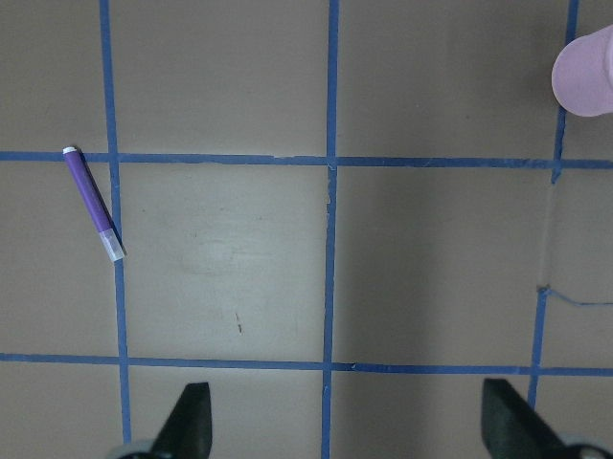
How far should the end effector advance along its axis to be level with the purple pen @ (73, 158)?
33.9 cm

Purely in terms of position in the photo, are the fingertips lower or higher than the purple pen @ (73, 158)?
lower

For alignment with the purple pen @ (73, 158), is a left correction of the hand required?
yes

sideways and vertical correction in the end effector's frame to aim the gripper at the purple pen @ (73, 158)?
left 27.4 cm, up 10.0 cm

